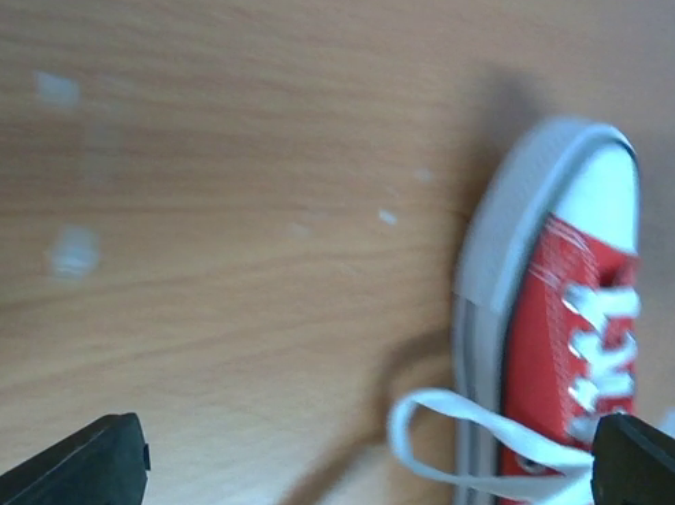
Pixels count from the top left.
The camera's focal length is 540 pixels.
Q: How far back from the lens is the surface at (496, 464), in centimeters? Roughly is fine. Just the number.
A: 19
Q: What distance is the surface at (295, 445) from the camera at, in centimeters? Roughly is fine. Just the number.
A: 17
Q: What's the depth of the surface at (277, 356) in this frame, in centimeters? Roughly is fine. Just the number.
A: 16
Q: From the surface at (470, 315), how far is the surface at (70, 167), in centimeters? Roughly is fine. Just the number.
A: 14
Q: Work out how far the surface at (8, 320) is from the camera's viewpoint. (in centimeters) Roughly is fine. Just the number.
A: 12
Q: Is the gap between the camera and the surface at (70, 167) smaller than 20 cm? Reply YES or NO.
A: YES
